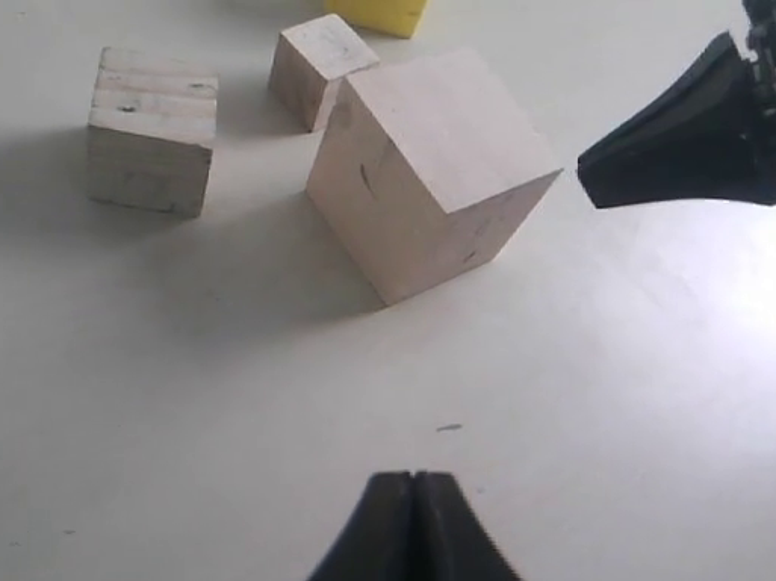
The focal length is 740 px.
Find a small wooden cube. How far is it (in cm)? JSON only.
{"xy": [153, 105], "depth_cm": 32.8}
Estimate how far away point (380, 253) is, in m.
0.360
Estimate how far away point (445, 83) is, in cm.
35.0
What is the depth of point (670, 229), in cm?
48.3
